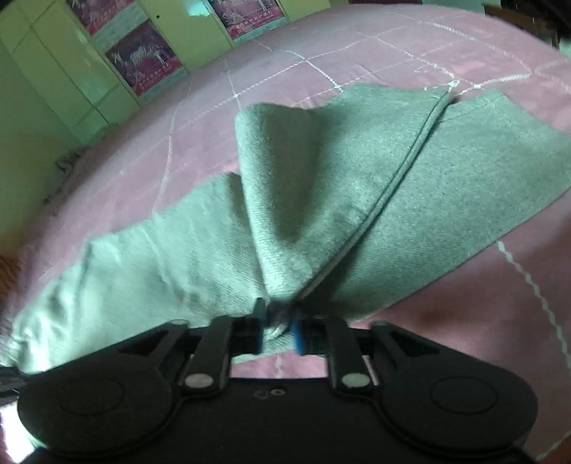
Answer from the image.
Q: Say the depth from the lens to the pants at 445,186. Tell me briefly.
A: Roughly 6.4 inches from the viewpoint.
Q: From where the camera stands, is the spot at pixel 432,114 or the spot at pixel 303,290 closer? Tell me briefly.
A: The spot at pixel 303,290, it seems.
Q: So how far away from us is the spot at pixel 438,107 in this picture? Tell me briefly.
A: Roughly 7.8 inches from the viewpoint.
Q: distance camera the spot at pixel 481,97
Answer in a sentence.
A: The depth is 7.4 inches.
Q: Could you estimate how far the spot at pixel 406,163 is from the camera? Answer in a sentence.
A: Its depth is about 7.3 inches.
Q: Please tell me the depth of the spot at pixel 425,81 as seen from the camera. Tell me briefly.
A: 9.9 inches or so.
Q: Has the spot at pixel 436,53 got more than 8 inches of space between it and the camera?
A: Yes
